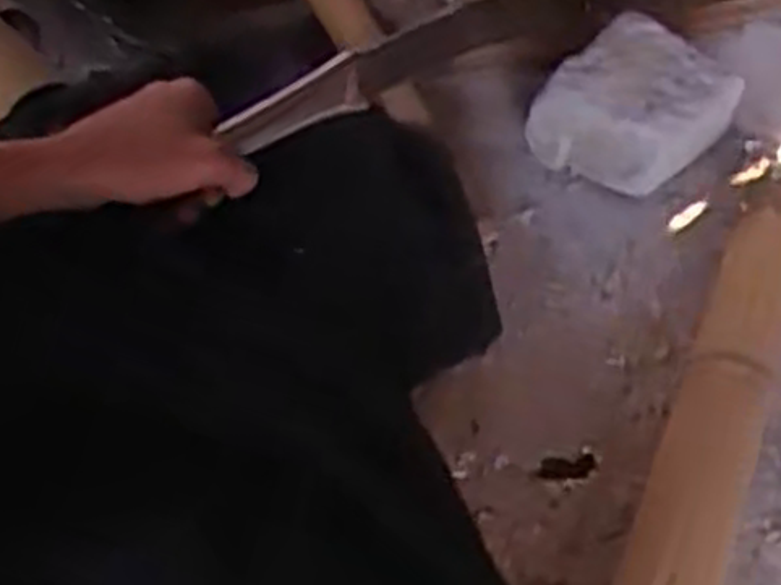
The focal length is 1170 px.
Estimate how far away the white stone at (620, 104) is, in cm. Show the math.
Endpoints: (676, 34), (573, 178)
Physical size: about 14.2 cm
Apparent size = sqrt((676 - 573)^2 + (178 - 34)^2) = 177 px
Depth = focal length * physical size / apparent size = 1170 * 14.2 / 177 = 93.9 cm
